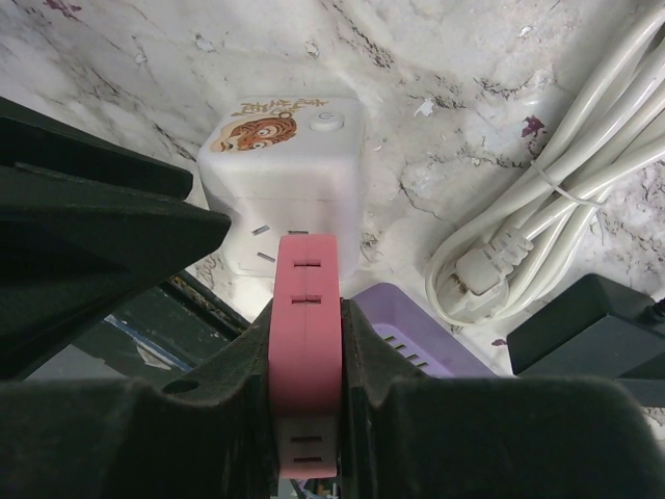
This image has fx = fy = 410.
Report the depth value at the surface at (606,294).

~0.21 meters

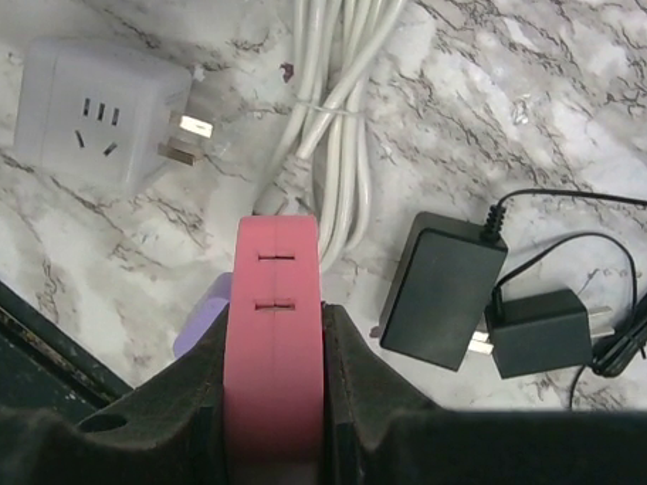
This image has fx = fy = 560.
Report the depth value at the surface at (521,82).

~0.27 meters

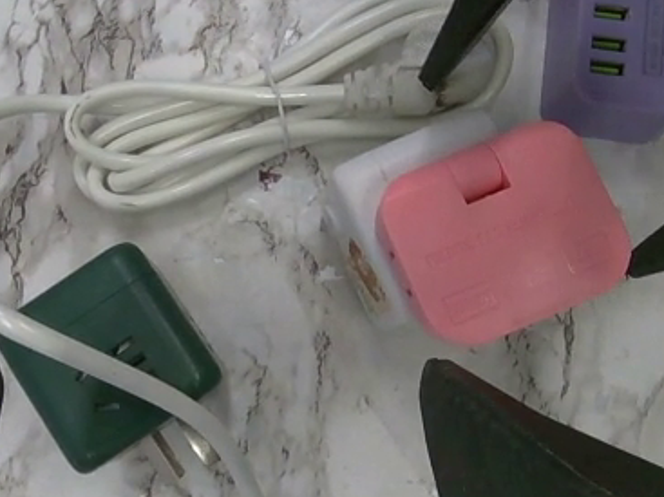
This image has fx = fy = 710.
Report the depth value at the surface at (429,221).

~0.22 meters

